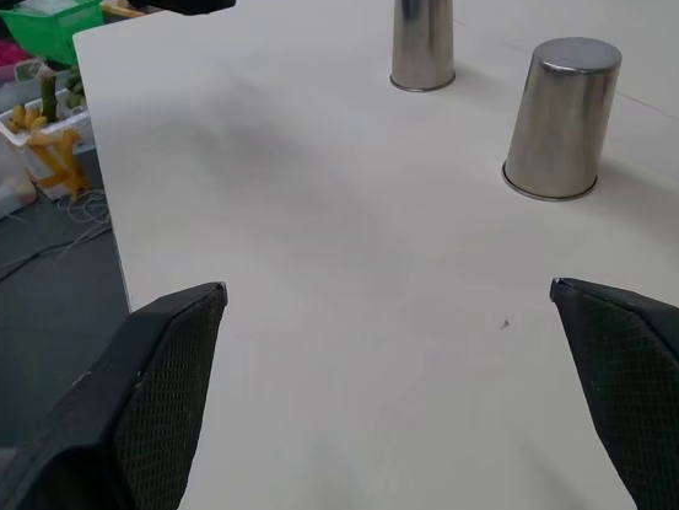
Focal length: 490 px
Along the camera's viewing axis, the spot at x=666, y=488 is 6.8 cm out.
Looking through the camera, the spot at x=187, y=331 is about 8.1 cm away.
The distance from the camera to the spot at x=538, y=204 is 29.0 cm.
